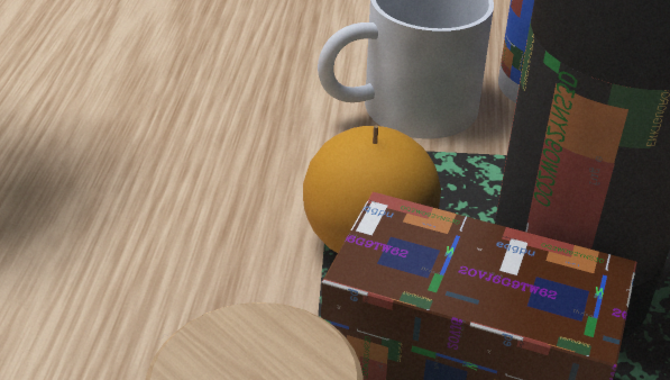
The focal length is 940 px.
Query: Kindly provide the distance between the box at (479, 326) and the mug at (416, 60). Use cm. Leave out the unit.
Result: 22.9
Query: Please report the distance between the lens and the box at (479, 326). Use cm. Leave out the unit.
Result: 37.7
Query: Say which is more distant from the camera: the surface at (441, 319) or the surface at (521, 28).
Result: surface at (521, 28)
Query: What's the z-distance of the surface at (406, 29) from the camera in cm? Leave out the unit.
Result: 55.3
